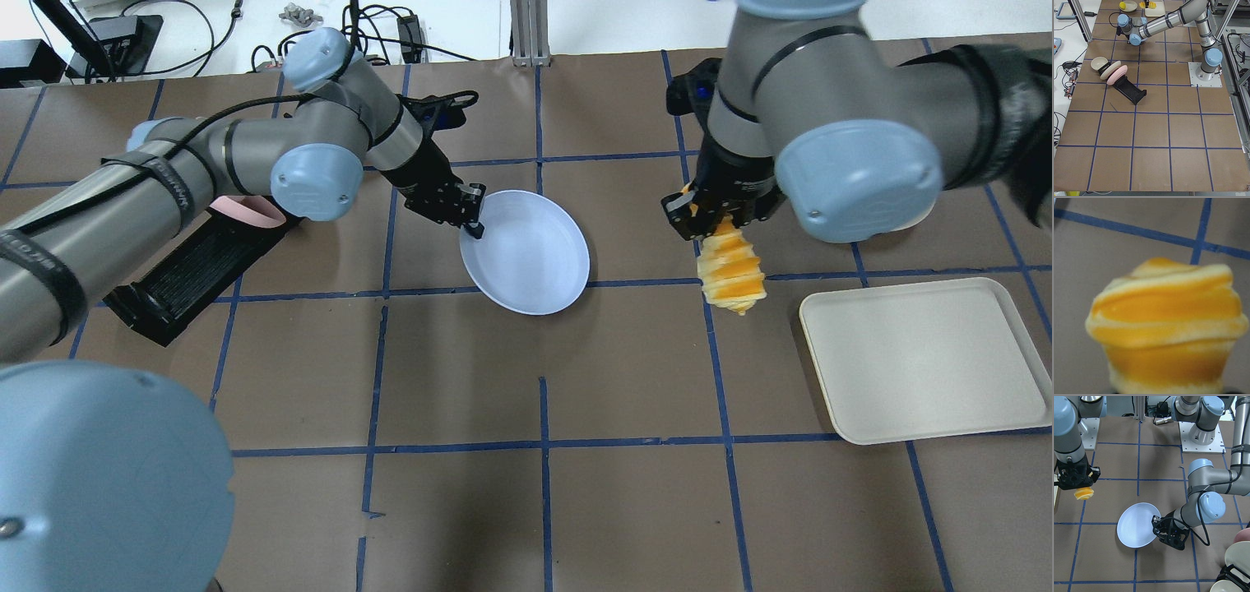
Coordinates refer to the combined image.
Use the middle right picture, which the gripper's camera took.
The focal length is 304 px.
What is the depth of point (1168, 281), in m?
0.12
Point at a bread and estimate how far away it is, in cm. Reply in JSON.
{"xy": [1168, 329], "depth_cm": 11.3}
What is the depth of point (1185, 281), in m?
0.12
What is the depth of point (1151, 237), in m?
0.35
